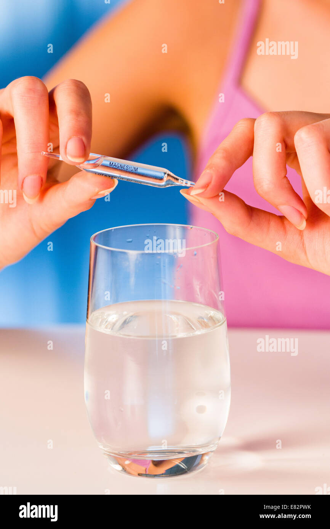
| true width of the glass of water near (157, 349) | 66 millimeters |
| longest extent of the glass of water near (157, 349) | 119 millimeters |
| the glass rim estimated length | 63 millimeters |
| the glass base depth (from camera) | 393 millimeters |
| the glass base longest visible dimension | 47 millimeters |
